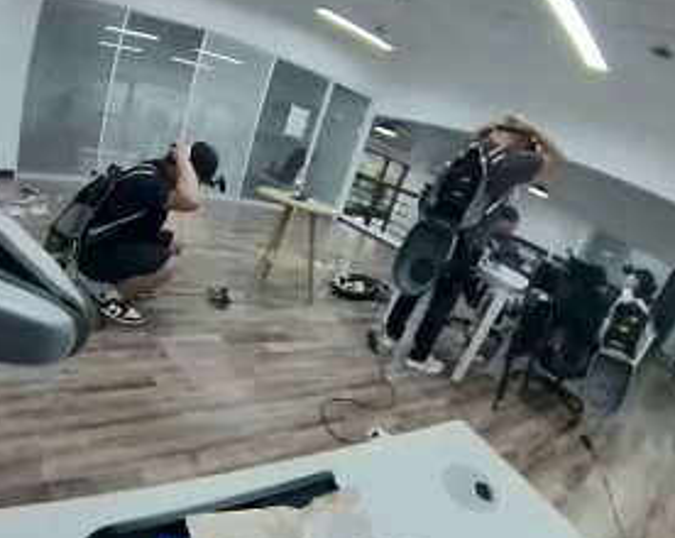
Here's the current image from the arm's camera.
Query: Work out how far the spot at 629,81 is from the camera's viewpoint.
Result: Roughly 349.7 centimetres
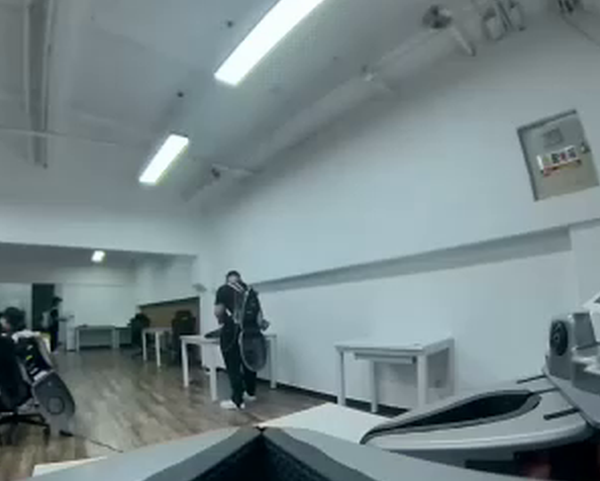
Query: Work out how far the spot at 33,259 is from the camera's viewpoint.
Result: Roughly 416.3 centimetres
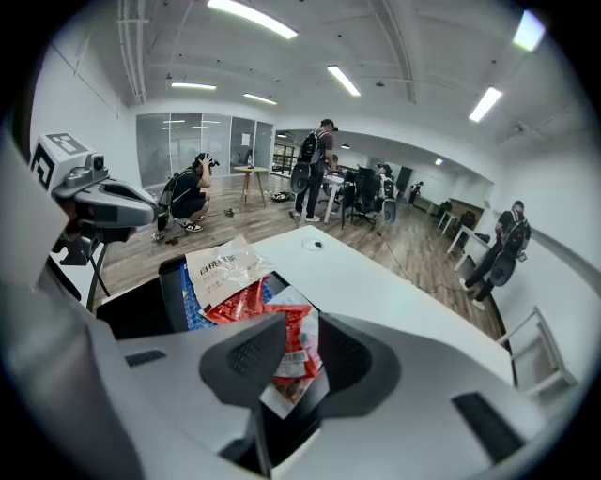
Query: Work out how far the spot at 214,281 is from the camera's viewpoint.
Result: Roughly 13.2 centimetres
